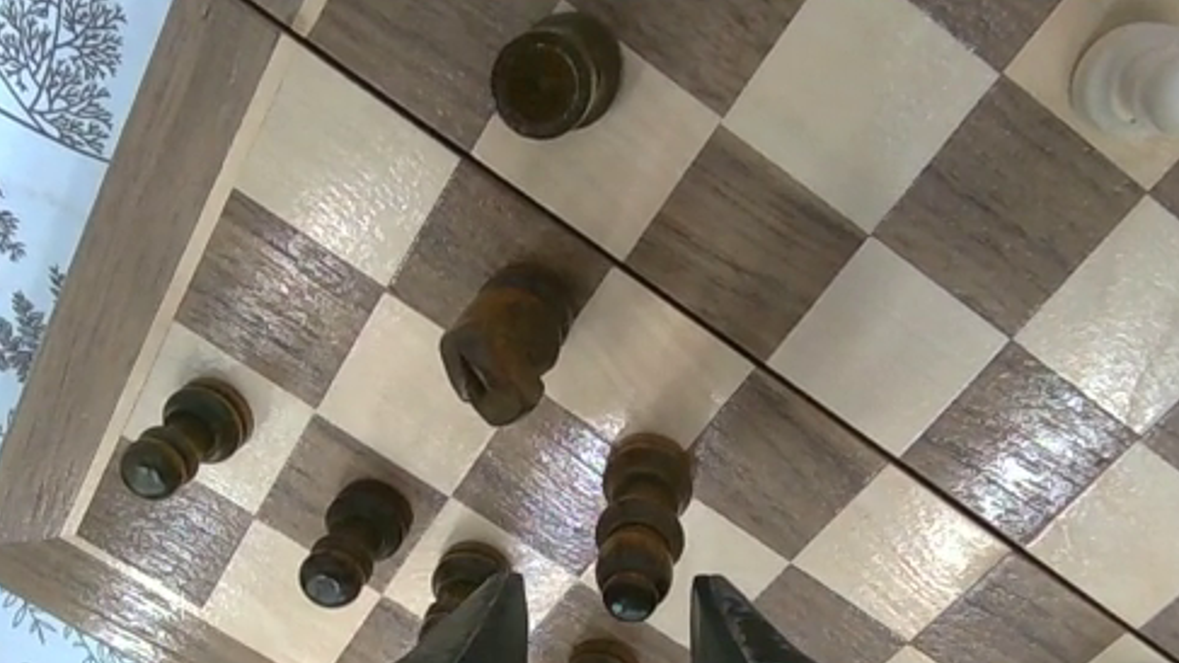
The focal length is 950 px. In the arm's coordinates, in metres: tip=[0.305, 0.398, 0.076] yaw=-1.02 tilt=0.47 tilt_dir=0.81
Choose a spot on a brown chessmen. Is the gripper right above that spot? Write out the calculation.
Brown chessmen: pixel (206, 419)
Going straight down, the gripper lands at: (601, 600)
Offset right in the image ≈ -0.077 m
Offset up in the image ≈ 0.018 m
Image right, in the arm's axes = (cos(yaw), sin(yaw)) = (cos(-1.02), sin(-1.02)) = (0.523, -0.852)
Image up, in the arm's axes = (-sin(yaw), cos(yaw)) = (0.852, 0.523)
Move = offset right × image right + offset up × image up = -0.077 × (0.523, -0.852) + 0.018 × (0.852, 0.523) = (-0.025, 0.075) m
Target = tip + move = (0.305, 0.398) + (-0.025, 0.075) = (0.280, 0.473) m
Length of the move = √((-0.025)² + 0.075²) = 0.079 m
Lined up (within 0.02 m)? 0.079 ≥ 0.02, so no
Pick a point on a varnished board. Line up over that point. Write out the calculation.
Varnished board: pixel (841, 158)
Going straight down, the gripper lands at: (601, 600)
Offset right in the image ≈ 0.034 m
Offset up in the image ≈ 0.063 m
Image right, in the arm's axes = (cos(yaw), sin(yaw)) = (cos(-1.02), sin(-1.02)) = (0.523, -0.852)
Image up, in the arm's axes = (-sin(yaw), cos(yaw)) = (0.852, 0.523)
Move = offset right × image right + offset up × image up = 0.034 × (0.523, -0.852) + 0.063 × (0.852, 0.523) = (0.071, 0.004) m
Target = tip + move = (0.305, 0.398) + (0.071, 0.004) = (0.376, 0.402) m
Length of the move = √(0.071² + 0.004²) = 0.071 m
Lined up before the move (within 0.02 m)? 0.071 ≥ 0.02, so no
